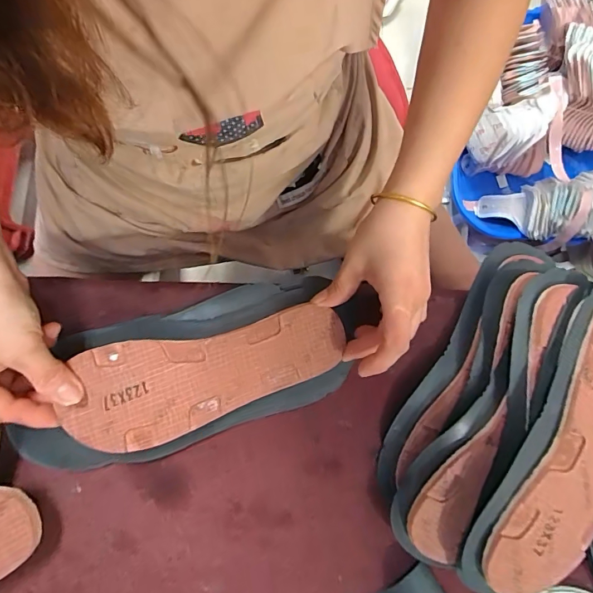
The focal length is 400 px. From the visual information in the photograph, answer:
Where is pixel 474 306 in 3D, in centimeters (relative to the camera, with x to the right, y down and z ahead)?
(15.9, 0.6, 34.6)

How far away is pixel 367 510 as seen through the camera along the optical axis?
0.350 m

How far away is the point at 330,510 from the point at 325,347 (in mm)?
131

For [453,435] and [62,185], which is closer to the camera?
[453,435]

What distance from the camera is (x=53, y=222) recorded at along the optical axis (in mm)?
473

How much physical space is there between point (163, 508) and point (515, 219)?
0.880 meters

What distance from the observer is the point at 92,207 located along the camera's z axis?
450 mm

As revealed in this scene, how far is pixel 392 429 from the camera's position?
35.0cm

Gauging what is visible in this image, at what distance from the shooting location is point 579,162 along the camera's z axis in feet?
3.202

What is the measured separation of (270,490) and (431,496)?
0.129 m

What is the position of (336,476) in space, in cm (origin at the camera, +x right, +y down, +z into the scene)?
(3.6, 14.5, 35.2)

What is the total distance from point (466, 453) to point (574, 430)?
78 mm

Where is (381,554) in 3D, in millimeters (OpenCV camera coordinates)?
(71, 204, 347)

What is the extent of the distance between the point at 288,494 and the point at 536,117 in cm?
87.9

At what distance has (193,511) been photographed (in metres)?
0.360

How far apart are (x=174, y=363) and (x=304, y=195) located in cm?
22.6

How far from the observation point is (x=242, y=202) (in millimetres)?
408

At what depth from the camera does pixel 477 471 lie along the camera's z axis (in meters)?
0.307

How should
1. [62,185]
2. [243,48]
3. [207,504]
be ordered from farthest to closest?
[62,185] > [207,504] > [243,48]

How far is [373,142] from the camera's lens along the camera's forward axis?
427mm

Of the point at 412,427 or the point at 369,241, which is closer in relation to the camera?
the point at 369,241

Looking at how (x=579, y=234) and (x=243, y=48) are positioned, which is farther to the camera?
(x=579, y=234)

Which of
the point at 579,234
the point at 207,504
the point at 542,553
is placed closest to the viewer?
the point at 542,553
